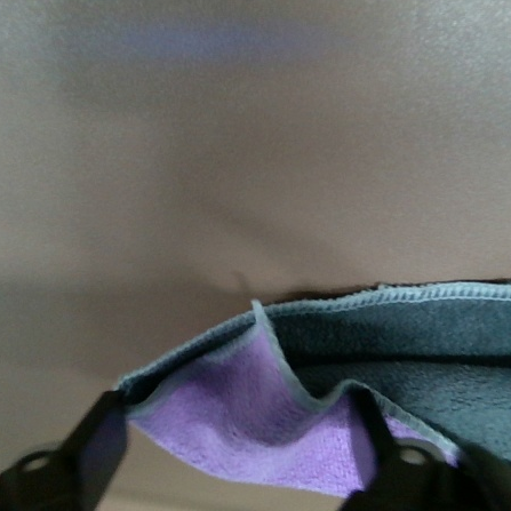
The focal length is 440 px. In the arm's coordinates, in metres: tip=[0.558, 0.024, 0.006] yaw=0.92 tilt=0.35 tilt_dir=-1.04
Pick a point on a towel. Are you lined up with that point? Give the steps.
Towel: pixel (249, 402)
Where the gripper would land: (237, 399)
Error right in the image ≈ 0.008 m
Error up in the image ≈ 0.015 m
Image right, in the arm's axes = (cos(yaw), sin(yaw)) = (cos(0.92), sin(0.92)) = (0.606, 0.796)
Image up, in the arm's axes = (-sin(yaw), cos(yaw)) = (-0.796, 0.606)
Move = error right × image right + error up × image up = 0.008 × (0.606, 0.796) + 0.015 × (-0.796, 0.606) = (-0.007, 0.015) m
Goal = tip + move = (0.558, 0.024) + (-0.007, 0.015) = (0.551, 0.039) m
Length of the move = √((-0.007)² + 0.015²) = 0.017 m
Lined up (within 0.02 m)? 0.017 < 0.02, so yes
